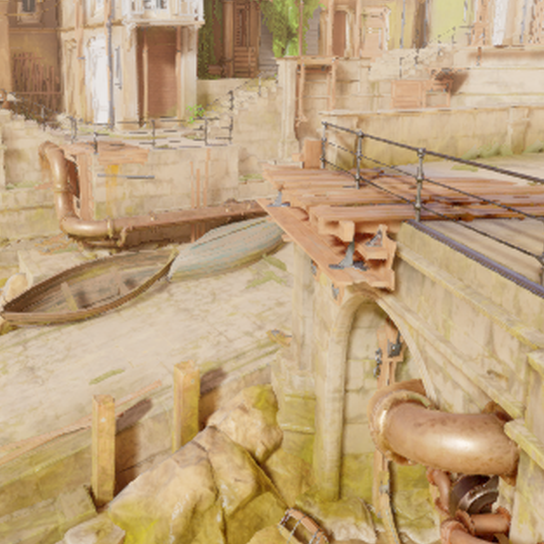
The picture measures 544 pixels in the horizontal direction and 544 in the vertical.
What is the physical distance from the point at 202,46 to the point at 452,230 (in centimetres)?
2168

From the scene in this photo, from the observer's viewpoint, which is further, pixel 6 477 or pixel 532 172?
pixel 532 172

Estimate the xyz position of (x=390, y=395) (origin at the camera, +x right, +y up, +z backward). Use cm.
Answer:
(117, -122, -636)

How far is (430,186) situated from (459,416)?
4639 mm

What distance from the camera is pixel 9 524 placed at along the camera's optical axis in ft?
34.6

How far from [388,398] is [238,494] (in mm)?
5831

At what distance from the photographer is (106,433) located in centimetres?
1103

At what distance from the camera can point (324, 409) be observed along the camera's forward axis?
445 inches

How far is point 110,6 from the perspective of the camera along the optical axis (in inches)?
834

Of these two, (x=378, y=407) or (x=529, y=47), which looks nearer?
(x=378, y=407)

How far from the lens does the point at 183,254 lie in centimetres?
1685

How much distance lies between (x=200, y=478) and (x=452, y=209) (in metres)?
6.87

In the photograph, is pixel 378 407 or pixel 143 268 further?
pixel 143 268

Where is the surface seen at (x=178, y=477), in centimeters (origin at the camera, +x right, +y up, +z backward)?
(-189, -381, -1117)

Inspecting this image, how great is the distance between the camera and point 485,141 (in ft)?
44.4

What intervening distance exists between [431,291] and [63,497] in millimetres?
8433

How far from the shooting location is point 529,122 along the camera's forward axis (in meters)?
14.2

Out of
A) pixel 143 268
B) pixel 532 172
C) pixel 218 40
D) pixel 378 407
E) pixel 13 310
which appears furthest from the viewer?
pixel 218 40

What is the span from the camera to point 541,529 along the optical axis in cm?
529

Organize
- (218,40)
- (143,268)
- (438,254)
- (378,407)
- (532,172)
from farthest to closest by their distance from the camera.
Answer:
(218,40) > (143,268) > (532,172) > (438,254) > (378,407)

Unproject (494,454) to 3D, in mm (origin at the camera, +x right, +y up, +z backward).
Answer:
(1903, -1548, -5631)

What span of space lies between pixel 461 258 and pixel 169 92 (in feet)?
64.8

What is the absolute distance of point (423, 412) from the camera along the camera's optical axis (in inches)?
237
